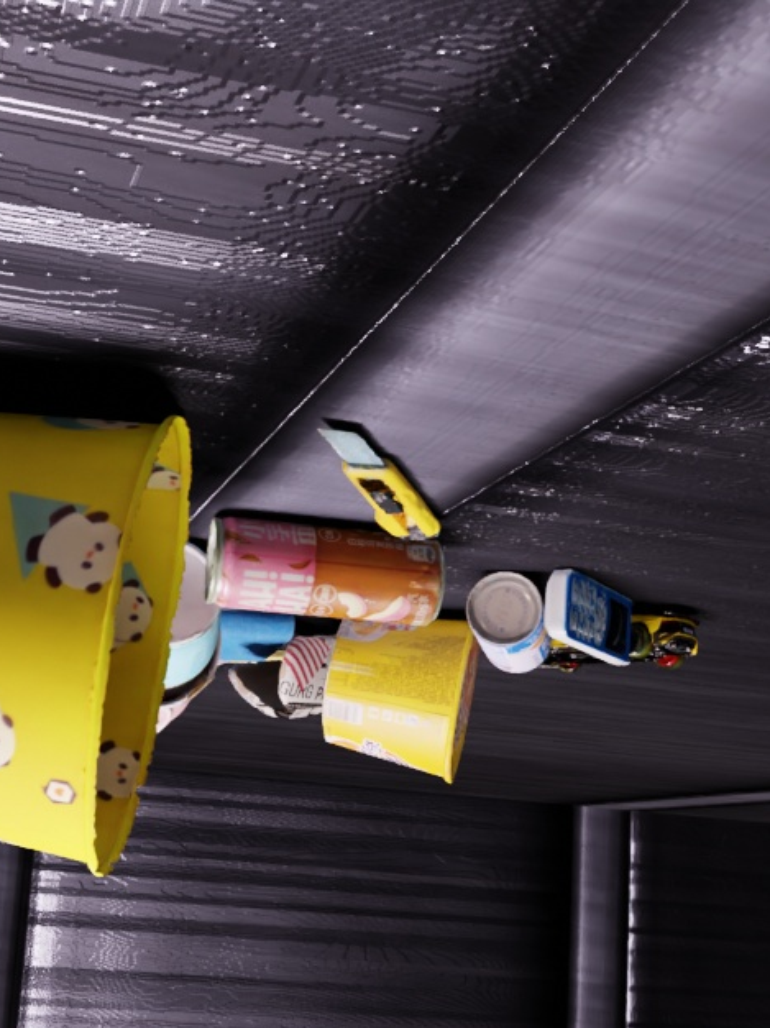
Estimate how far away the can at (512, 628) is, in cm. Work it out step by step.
Edges: (507, 571), (507, 672)
Physical span across the view ~ 7.5 cm
Span in the image = 672 - 571 = 101 px
Focal length ~ 1510 px
Depth = focal length * physical span / span in the image = 1510 * 7.5 / 101 = 112.1 cm
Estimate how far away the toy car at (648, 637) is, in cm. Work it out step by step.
Edges: (550, 648), (699, 641)
Physical span across the view ~ 11.6 cm
Span in the image = sqrt((699 - 550)**2 + (648 - 641)**2) = 149 px
Depth = focal length * physical span / span in the image = 1510 * 11.6 / 149 = 117.6 cm
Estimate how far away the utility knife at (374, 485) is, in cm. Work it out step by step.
Edges: (330, 420), (424, 539)
Physical span across the view ~ 8.4 cm
Span in the image = sqrt((424 - 330)**2 + (539 - 420)**2) = 152 px
Depth = focal length * physical span / span in the image = 1510 * 8.4 / 152 = 83.4 cm
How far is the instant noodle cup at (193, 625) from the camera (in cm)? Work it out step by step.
Edges: (188, 543), (161, 730)
Physical span across the view ~ 13.3 cm
Span in the image = sqrt((188 - 161)**2 + (730 - 543)**2) = 189 px
Depth = focal length * physical span / span in the image = 1510 * 13.3 / 189 = 106.3 cm
